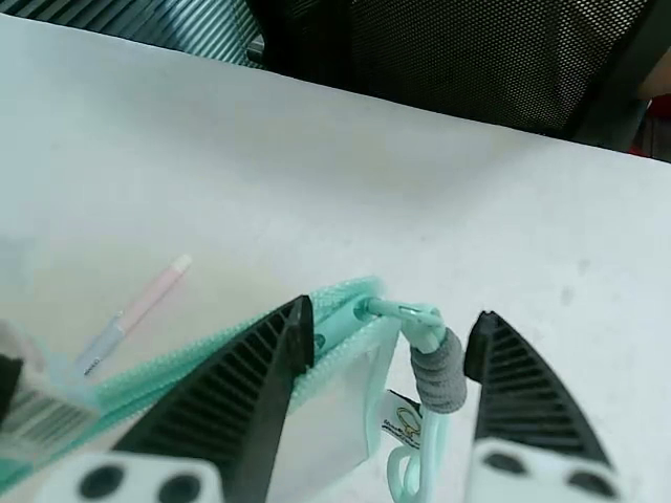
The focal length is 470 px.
Distance of the surface at x=633, y=257 from the lens?
A) 66.7 centimetres B) 31.3 centimetres
B
The surface at x=392, y=129 — depth?
A) 119.9 centimetres B) 52.7 centimetres C) 79.5 centimetres D) 34.9 centimetres
D
Compute the depth of the surface at x=4, y=240 in camera coordinates.
A) 14.7 centimetres B) 32.0 centimetres
B
Distance of the surface at x=287, y=154 from the lens?
A) 18.4 centimetres B) 5.2 centimetres C) 34.4 centimetres D) 9.8 centimetres
C
Straight-line distance, the surface at x=604, y=182 to the surface at x=633, y=257?
A) 14.6 centimetres B) 9.0 centimetres C) 5.6 centimetres D) 3.5 centimetres
C
Find the real distance, not the image one, between the surface at x=413, y=216 and the surface at x=392, y=129.
A) 7.1 centimetres B) 14.1 centimetres
A
Depth reading at the surface at x=604, y=182?
A) 33.2 centimetres B) 17.8 centimetres C) 9.5 centimetres
A
Could you estimate how far the surface at x=413, y=216 is from the camera?
A) 32.6 centimetres B) 21.5 centimetres
A
